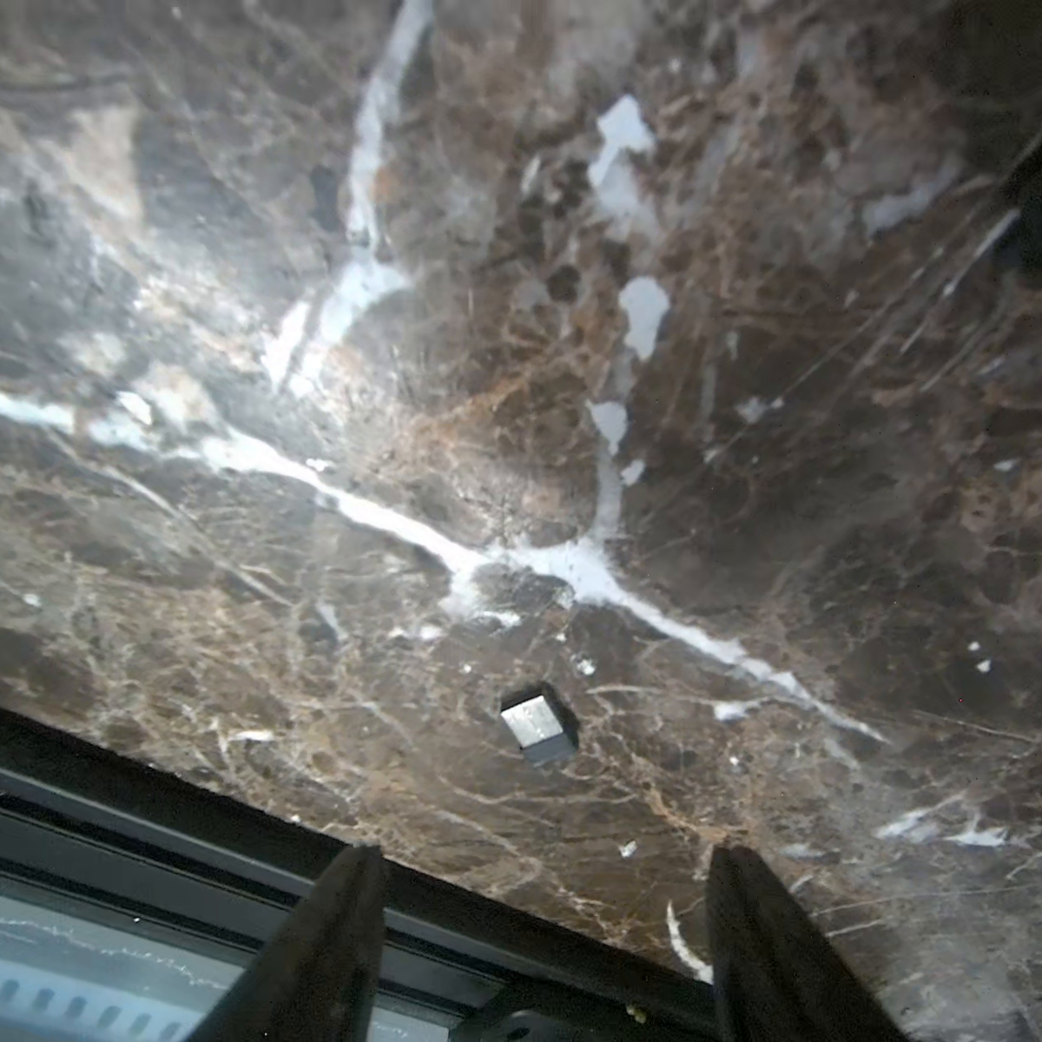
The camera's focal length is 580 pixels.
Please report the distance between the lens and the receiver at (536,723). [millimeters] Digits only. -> 145
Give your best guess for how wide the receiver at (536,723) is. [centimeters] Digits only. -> 1.6
